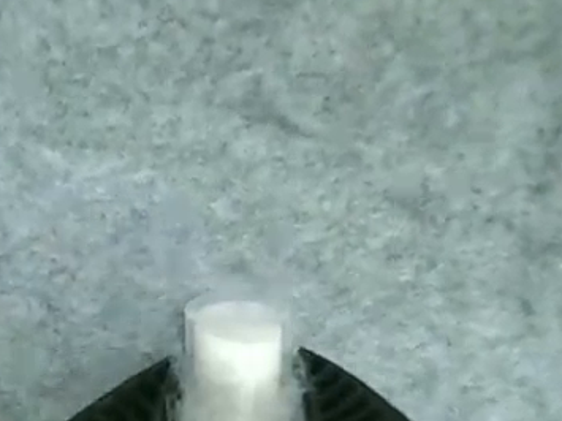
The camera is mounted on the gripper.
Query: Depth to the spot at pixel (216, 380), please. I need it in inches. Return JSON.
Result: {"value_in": 4.2}
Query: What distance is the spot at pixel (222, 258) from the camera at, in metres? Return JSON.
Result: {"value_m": 0.122}
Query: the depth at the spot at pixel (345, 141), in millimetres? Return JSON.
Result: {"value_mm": 119}
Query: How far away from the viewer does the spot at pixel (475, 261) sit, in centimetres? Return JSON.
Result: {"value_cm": 12.8}
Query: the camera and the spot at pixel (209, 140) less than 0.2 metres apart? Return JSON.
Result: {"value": true}
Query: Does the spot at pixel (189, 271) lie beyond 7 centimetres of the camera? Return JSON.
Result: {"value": true}
